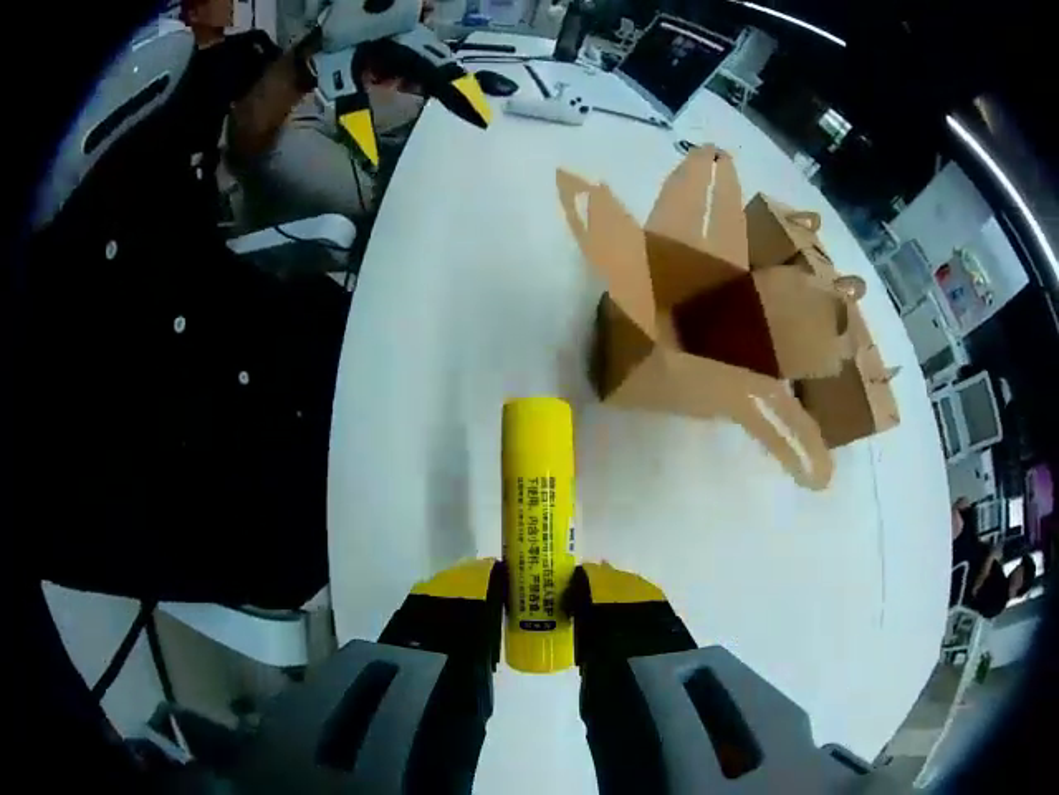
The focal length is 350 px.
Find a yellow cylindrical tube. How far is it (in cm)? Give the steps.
Pixel: (538, 423)
Opposite edges: (504, 535), (574, 534)
Size in the image = √((574 − 504)² + (535 − 534)²) = 70 px
Physical size ≈ 2.3 cm
Depth = focal length × physical size ÷ size in the image = 350 × 2.3 ÷ 70 = 11.5 cm
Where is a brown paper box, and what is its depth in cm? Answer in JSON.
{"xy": [685, 388], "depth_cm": 18.4}
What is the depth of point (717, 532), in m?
0.217
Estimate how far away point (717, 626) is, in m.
0.189
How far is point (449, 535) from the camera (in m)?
0.185
